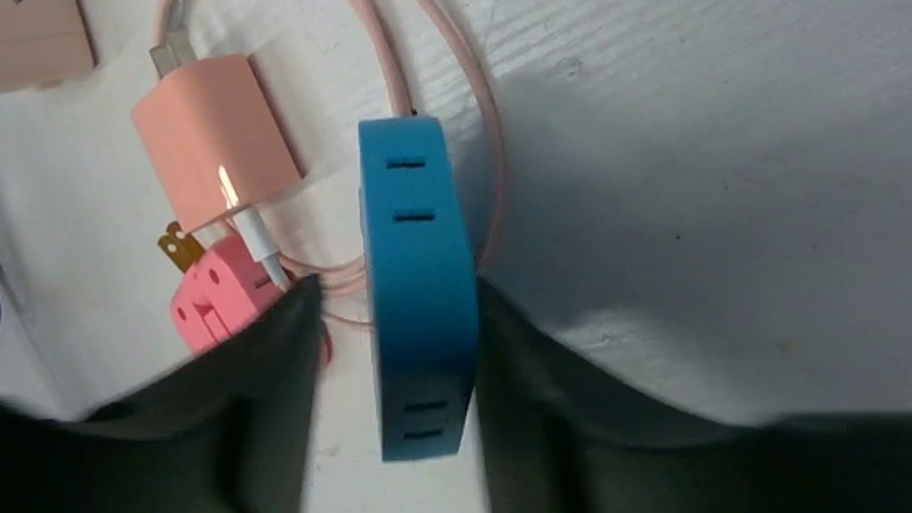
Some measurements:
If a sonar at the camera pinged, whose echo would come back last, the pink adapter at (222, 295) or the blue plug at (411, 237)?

the pink adapter

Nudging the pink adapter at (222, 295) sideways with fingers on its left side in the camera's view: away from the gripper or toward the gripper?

toward the gripper

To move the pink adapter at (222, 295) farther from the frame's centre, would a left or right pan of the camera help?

right

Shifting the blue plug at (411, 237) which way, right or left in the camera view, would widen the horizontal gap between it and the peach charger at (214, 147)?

right

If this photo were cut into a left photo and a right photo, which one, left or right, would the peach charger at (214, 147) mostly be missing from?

right

